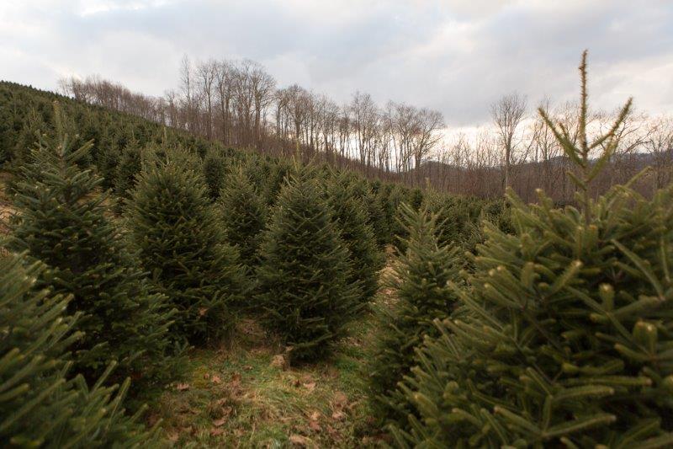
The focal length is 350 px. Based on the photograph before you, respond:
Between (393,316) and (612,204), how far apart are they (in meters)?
2.54

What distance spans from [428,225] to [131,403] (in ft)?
12.0

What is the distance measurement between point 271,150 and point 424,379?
5271 cm

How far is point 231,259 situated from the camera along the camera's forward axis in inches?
231

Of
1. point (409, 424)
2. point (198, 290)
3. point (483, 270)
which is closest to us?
point (483, 270)

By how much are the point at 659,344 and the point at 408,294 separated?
2573 millimetres

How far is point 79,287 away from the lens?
3.25 m

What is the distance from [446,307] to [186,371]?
9.87 feet

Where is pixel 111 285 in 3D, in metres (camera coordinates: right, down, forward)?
(-2.21, 0.59, 3.44)

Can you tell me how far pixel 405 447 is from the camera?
2389mm

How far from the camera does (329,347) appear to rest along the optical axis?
20.0 feet

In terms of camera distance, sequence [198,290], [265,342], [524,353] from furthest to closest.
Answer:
1. [265,342]
2. [198,290]
3. [524,353]

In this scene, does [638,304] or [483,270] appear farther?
[483,270]

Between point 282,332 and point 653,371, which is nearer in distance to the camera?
point 653,371

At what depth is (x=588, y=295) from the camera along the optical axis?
179 centimetres

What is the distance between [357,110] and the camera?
60.5m

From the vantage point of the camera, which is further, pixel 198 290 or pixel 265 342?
pixel 265 342

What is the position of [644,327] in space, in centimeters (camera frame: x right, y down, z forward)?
(125, 42, 142)

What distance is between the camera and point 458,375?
2.16 meters

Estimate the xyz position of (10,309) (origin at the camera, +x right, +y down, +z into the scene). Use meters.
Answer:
(-1.65, 0.43, 1.78)

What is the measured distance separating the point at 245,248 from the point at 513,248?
678 centimetres

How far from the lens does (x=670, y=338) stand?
163 centimetres

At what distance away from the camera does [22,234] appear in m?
3.36
